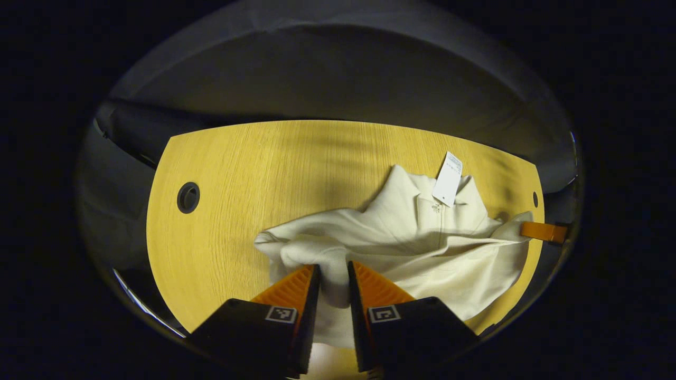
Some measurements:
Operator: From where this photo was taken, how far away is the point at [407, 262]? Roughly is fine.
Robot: around 7 in
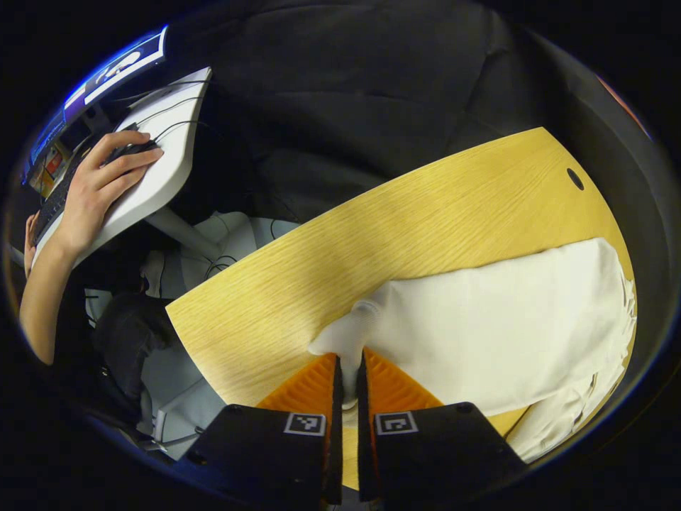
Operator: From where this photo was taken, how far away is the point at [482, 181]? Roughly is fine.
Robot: around 8 in
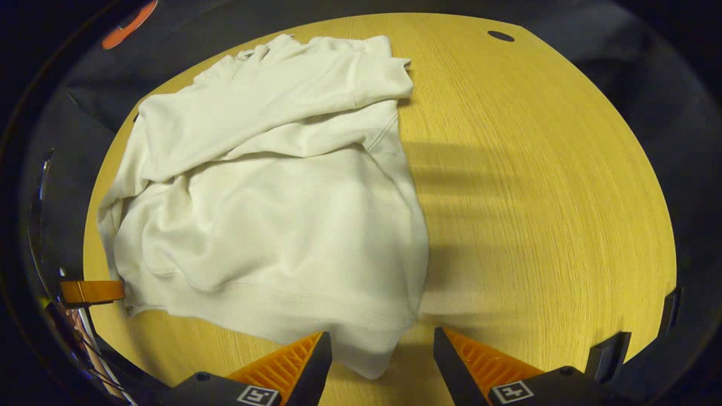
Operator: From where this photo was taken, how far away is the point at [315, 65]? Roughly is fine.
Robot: around 10 in
